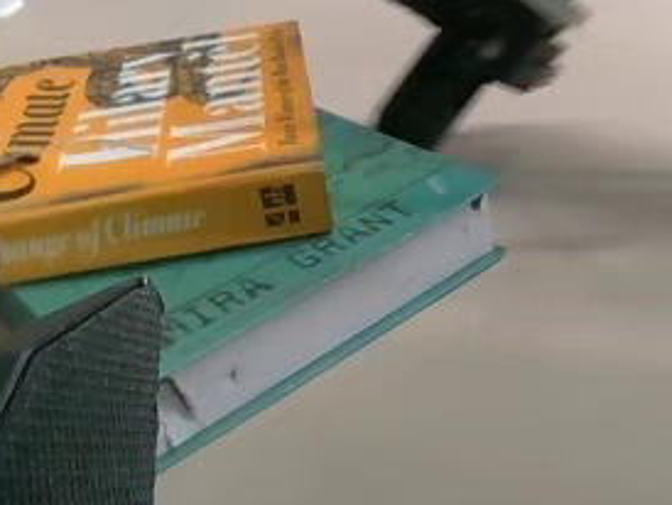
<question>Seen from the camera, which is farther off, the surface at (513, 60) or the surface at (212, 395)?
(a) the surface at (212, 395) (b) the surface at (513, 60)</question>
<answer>b</answer>
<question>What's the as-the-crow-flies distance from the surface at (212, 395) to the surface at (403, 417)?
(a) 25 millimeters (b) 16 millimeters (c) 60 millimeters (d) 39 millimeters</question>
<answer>c</answer>
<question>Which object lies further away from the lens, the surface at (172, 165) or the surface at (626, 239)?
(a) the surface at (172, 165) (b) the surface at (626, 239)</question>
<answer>b</answer>
